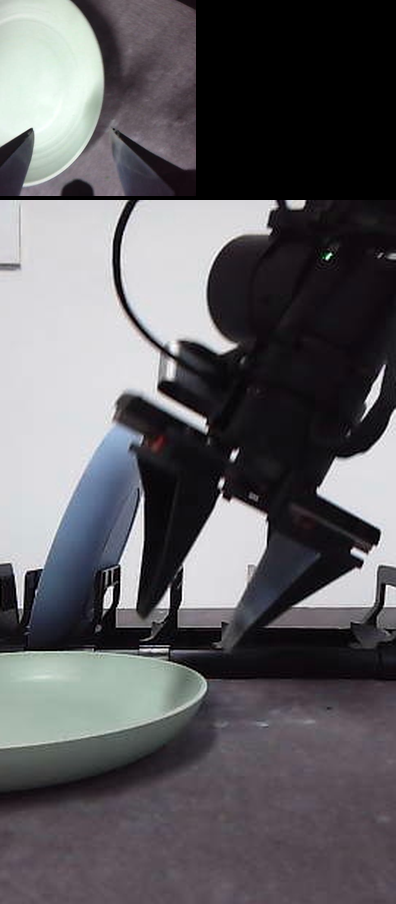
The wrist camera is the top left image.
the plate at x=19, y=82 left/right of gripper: left
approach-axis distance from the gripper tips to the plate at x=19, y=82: 82 mm
